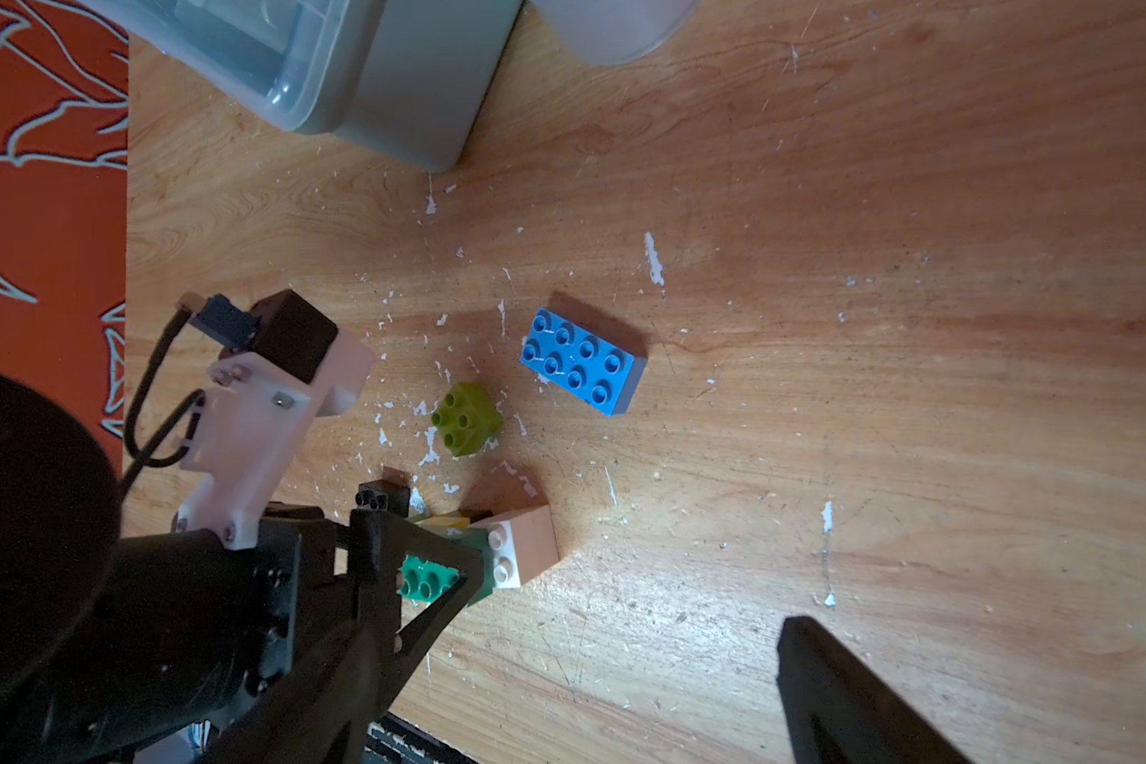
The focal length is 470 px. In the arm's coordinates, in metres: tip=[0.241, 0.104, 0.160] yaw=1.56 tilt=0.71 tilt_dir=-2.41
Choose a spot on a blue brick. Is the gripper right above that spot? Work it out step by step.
Blue brick: pixel (564, 352)
Spot straight below the gripper: (734, 506)
Offset right in the picture ≈ -0.083 m
Offset up in the picture ≈ 0.070 m
Picture right, in the arm's axes = (cos(yaw), sin(yaw)) = (cos(1.56), sin(1.56)) = (0.011, 1.000)
Picture up, in the arm's axes = (-sin(yaw), cos(yaw)) = (-1.000, 0.011)
Move = offset right × picture right + offset up × picture up = -0.083 × (0.011, 1.000) + 0.070 × (-1.000, 0.011) = (-0.071, -0.082) m
Goal = tip + move = (0.241, 0.104) + (-0.071, -0.082) = (0.170, 0.022) m
Length of the move = √((-0.071)² + (-0.082)²) = 0.108 m
Lined up (within 0.02 m)? 0.108 ≥ 0.02, so no
